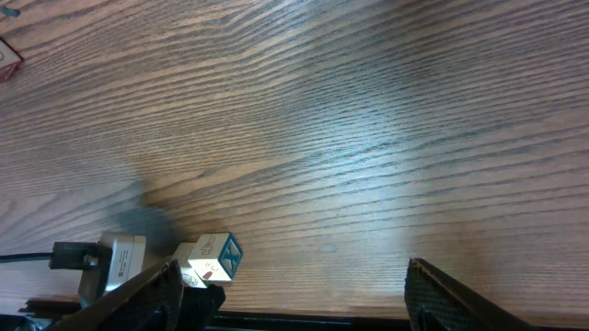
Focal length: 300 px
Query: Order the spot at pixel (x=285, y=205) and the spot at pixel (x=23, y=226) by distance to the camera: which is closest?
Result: the spot at pixel (x=285, y=205)
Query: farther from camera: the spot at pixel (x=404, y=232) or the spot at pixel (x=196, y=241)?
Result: the spot at pixel (x=196, y=241)
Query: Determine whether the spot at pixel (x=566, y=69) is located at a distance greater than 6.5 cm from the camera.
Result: yes
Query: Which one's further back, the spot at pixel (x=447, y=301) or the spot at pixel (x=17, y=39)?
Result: the spot at pixel (x=17, y=39)
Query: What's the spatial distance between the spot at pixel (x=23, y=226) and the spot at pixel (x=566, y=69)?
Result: 50.8 cm
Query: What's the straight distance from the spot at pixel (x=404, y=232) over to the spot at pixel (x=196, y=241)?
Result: 18.8 cm
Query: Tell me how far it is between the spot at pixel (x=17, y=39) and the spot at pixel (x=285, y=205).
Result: 20.8 cm
